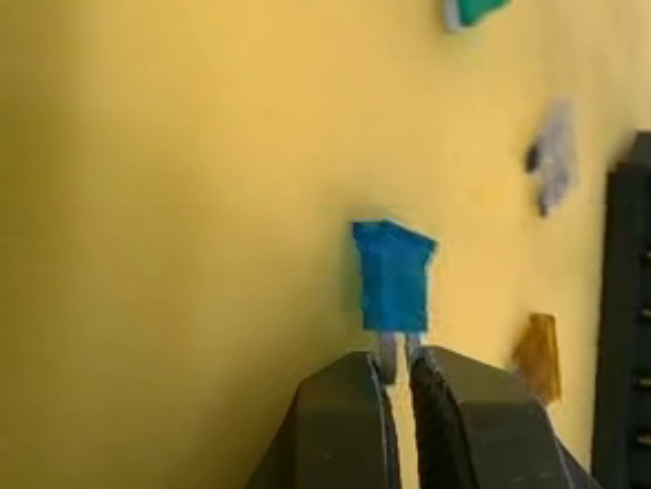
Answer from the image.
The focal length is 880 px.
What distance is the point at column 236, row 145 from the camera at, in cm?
8.8 cm, roughly.
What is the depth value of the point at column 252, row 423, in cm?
Depth: 9.0 cm.
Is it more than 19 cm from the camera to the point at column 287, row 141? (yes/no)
No.
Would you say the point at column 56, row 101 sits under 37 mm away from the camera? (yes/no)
No.
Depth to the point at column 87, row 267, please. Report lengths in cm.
7.2 cm from the camera.
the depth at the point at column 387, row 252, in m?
Close to 0.104 m.
